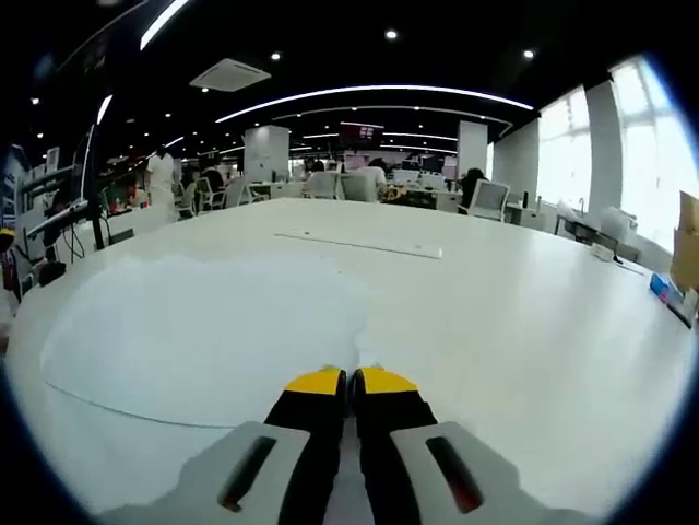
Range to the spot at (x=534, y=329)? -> 15.7 centimetres
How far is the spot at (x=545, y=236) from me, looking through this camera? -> 59.1 centimetres
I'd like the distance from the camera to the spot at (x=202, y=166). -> 394.4 centimetres
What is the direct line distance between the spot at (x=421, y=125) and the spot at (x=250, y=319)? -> 617.6 centimetres
